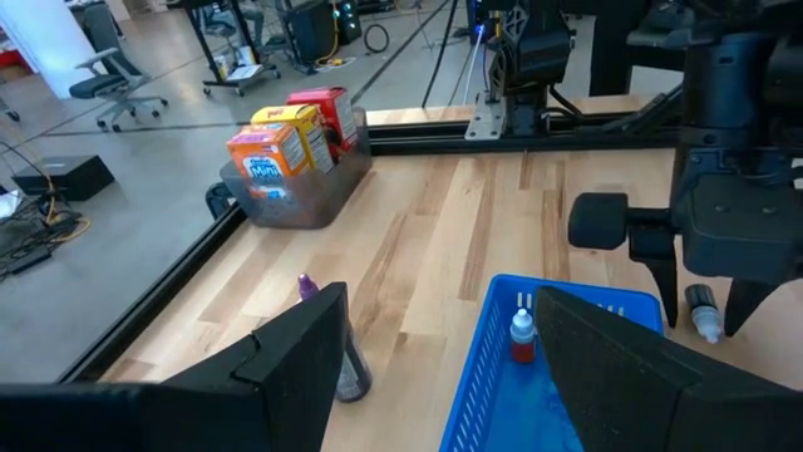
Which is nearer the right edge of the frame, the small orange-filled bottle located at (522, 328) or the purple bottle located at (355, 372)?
the small orange-filled bottle
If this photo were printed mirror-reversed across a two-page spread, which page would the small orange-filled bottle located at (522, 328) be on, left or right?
left
